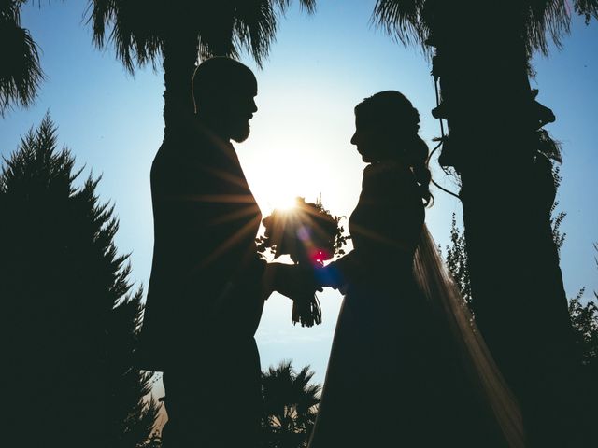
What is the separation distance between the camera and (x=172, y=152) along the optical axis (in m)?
1.64

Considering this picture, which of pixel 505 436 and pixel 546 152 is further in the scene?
pixel 546 152

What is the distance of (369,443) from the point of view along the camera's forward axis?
1.75 meters

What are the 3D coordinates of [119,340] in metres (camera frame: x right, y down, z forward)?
(-4.63, 3.00, 10.89)

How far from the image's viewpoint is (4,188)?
11781mm

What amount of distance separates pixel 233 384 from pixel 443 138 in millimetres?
2258

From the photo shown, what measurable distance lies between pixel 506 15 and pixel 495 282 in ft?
5.76

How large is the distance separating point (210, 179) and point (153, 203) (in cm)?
24

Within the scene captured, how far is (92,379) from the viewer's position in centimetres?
985

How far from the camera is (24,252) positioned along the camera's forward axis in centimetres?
1042

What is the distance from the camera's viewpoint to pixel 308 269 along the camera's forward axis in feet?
7.09

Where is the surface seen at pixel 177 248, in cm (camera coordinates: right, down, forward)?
(-44, 9, 151)

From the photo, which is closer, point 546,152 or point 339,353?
point 339,353

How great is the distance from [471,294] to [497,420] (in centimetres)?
84

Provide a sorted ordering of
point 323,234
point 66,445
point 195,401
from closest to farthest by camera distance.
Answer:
point 195,401
point 323,234
point 66,445

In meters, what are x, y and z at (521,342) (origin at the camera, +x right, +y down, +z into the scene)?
(1.15, 0.61, 2.19)

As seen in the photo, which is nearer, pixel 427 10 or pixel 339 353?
pixel 339 353

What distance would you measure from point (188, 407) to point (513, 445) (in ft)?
4.56

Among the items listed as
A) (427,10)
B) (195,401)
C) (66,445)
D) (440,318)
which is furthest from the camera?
(66,445)

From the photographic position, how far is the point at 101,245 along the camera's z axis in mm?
12055

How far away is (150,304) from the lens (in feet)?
4.93

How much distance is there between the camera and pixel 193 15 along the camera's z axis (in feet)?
19.3

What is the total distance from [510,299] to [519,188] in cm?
63
